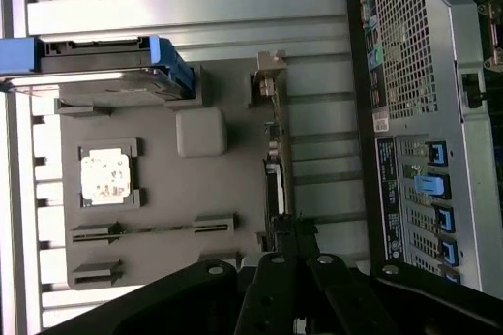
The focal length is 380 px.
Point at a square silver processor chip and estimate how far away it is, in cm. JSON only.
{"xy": [104, 169], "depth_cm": 34.2}
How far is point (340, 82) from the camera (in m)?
0.381
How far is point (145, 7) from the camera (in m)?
0.377
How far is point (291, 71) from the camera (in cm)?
38.0
